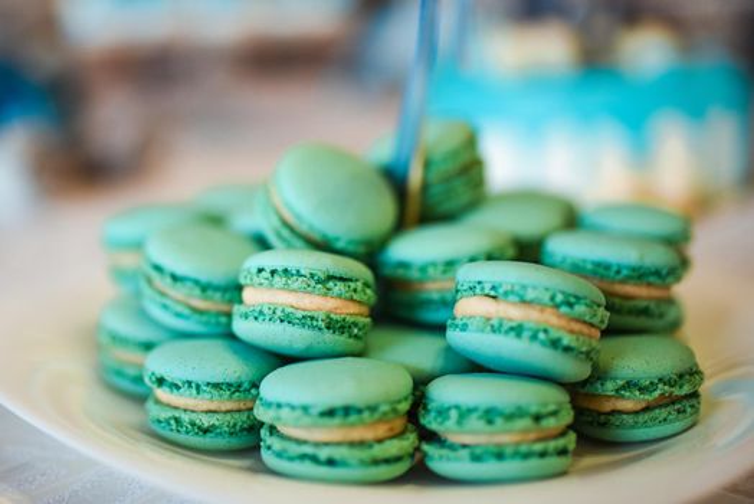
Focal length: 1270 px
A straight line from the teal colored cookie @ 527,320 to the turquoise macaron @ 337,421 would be 6.2 centimeters long.
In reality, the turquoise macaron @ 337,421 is 4.5 centimeters wide.
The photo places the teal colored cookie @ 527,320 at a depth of 36.5 centimeters.
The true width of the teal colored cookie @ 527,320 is 4.2 centimeters.
